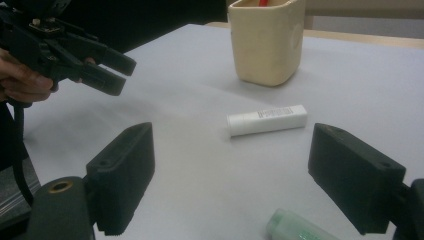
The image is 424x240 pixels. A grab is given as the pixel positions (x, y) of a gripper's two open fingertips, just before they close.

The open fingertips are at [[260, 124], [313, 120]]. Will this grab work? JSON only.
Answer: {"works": false, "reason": "finger_hits_object"}

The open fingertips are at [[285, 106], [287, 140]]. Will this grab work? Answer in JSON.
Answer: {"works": true}

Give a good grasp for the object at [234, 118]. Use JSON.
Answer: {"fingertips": [[219, 120], [260, 146]]}

